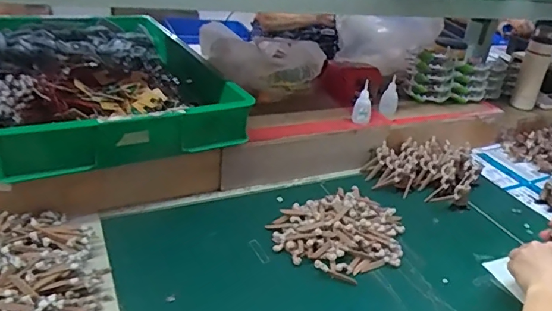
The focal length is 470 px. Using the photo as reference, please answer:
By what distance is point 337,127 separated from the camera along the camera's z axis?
889 millimetres

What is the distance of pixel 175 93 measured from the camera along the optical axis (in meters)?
0.848

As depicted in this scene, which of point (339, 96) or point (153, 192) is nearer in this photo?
point (153, 192)

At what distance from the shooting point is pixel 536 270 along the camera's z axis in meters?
0.597

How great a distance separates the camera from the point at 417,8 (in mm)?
900

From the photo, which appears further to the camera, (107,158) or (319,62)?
(319,62)

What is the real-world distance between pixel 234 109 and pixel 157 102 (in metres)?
0.126

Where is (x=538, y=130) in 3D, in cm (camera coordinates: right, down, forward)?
(66.4, -6.3, 113.1)

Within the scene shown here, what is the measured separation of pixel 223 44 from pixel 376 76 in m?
0.357

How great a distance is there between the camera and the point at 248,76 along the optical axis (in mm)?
937

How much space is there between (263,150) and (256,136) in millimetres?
28

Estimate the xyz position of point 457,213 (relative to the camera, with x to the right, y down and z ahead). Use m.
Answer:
(0.333, 0.107, 0.839)

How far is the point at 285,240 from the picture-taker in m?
0.713

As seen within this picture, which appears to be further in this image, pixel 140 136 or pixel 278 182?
pixel 278 182

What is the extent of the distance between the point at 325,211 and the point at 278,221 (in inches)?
3.07

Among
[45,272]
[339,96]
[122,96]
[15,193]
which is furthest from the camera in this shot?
[339,96]

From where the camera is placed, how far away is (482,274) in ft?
2.293

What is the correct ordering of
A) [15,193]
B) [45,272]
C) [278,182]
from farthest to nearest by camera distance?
1. [278,182]
2. [15,193]
3. [45,272]

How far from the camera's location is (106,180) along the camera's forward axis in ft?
2.335

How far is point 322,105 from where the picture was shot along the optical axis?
99.3 cm

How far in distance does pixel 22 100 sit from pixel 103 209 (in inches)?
7.86

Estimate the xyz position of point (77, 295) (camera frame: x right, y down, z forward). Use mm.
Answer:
(-235, 166, 589)

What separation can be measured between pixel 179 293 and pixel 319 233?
219 mm
